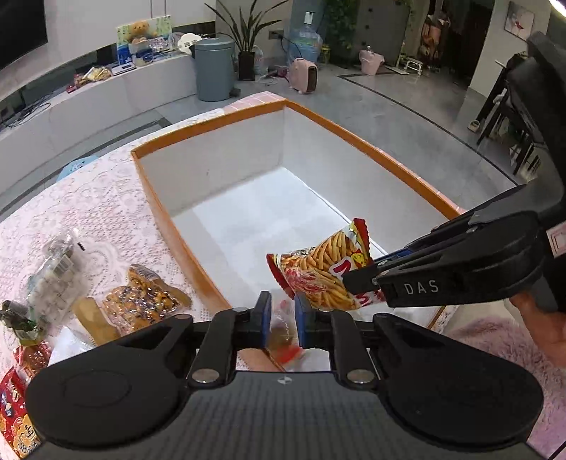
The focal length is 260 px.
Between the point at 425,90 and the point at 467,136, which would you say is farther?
the point at 425,90

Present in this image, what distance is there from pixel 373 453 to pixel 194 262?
0.469ft

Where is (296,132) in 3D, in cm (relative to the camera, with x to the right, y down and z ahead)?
(1.7, -14.2, 34.3)

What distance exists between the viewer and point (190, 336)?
0.285 feet

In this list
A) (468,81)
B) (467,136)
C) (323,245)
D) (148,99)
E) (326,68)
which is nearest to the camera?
(323,245)

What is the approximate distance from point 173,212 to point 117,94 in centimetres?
141.2

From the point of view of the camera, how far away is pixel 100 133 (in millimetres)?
1215

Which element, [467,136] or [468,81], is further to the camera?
[468,81]

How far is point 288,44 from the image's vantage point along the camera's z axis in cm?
189.3

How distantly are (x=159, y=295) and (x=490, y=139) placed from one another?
8.627ft

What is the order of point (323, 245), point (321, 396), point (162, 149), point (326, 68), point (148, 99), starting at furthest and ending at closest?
point (326, 68) → point (148, 99) → point (162, 149) → point (323, 245) → point (321, 396)

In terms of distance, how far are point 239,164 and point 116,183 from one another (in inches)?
8.32

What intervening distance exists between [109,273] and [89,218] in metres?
0.115

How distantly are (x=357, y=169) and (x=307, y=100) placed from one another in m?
1.505

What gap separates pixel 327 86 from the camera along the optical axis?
5.838ft

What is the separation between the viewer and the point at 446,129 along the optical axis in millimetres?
1599

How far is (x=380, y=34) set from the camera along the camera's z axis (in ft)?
6.903

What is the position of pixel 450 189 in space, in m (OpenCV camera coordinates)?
(0.843, -0.241, 1.131)

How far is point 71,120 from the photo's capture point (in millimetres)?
1022

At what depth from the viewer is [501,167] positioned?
1.404 m

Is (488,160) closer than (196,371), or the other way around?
(196,371)

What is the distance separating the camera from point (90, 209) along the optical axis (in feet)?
1.058

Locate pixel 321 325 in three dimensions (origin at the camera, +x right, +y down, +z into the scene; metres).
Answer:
(0.015, 0.035, 0.098)
